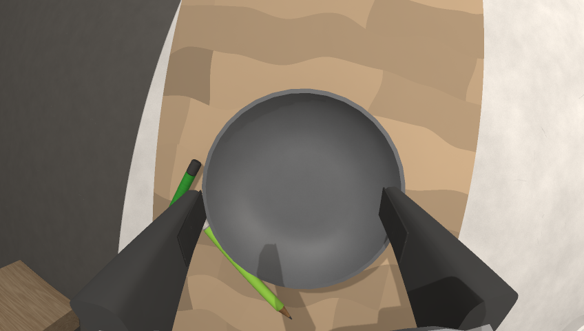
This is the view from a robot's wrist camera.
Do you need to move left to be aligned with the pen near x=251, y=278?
Yes
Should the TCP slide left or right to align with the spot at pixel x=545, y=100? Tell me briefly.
The spot at pixel x=545, y=100 lies to the gripper's right.
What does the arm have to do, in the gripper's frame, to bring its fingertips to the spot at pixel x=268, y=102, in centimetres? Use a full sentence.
The TCP reaches the spot at pixel x=268, y=102 after a tool-frame translation of 1.5 centimetres to the left, 3.0 centimetres up and 7.6 centimetres forward.
